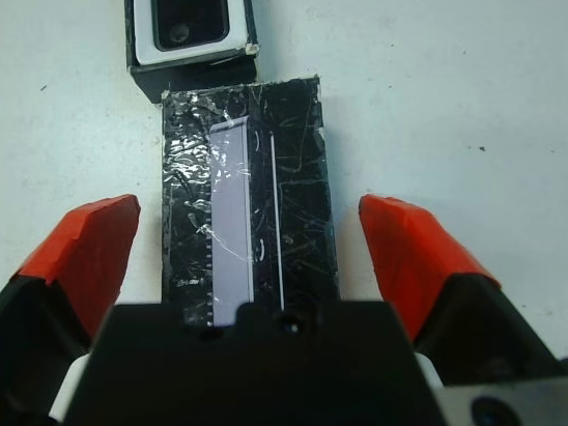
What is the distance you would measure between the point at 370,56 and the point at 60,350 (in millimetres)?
151

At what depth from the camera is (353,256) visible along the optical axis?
12.0cm

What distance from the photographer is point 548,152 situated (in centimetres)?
13.0

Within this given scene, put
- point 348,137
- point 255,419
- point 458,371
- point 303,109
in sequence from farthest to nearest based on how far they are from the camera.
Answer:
point 348,137 > point 303,109 > point 458,371 > point 255,419

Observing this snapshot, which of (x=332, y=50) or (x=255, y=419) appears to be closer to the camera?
(x=255, y=419)

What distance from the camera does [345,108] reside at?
0.437 ft

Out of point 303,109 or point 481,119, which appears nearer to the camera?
point 303,109

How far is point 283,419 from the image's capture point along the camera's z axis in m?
0.040

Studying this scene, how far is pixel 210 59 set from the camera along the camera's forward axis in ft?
0.374

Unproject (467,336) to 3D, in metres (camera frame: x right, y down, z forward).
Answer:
(0.041, 0.028, 0.072)

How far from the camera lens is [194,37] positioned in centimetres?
11.6

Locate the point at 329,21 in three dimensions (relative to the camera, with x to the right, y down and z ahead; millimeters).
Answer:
(19, -82, 142)

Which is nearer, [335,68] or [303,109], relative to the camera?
[303,109]

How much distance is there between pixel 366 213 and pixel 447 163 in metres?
0.042

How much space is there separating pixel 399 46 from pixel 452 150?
0.162 feet

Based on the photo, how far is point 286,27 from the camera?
0.141 meters

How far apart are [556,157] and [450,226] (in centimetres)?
5.0

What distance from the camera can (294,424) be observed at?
4.0cm

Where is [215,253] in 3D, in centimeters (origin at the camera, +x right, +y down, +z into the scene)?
(-2.1, 1.3, 9.5)

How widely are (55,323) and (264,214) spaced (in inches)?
2.47

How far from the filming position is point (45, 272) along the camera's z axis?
0.066 metres

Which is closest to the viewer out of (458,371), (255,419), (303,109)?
(255,419)

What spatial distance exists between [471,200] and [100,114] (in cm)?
15.5
